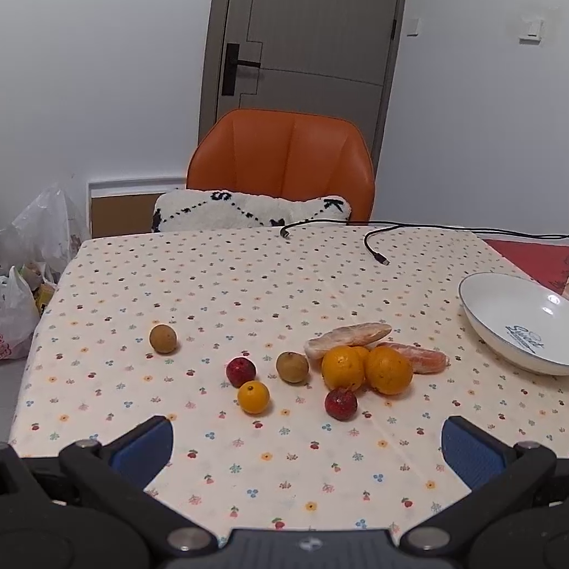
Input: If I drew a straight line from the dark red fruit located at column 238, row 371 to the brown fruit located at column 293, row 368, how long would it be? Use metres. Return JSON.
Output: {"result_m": 0.045}
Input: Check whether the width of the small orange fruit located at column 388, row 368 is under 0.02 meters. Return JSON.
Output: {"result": false}
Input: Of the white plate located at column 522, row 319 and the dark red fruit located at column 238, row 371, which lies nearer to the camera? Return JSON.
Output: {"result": "dark red fruit"}
